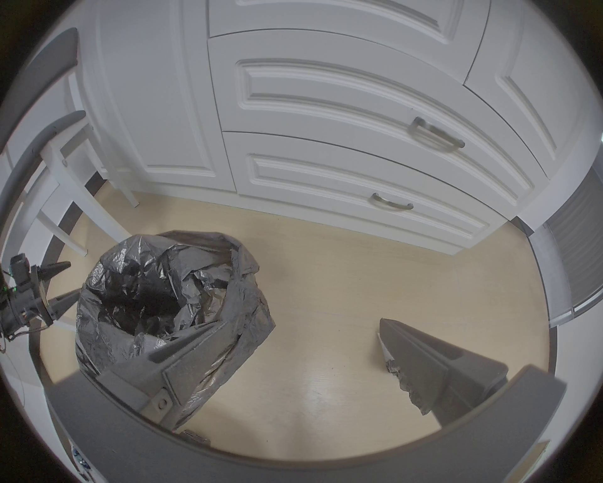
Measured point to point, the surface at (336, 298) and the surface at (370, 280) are 12 cm apart.
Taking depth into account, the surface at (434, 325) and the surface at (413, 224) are 31 cm apart.
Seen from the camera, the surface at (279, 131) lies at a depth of 27 cm.
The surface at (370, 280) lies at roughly 43 cm from the camera.
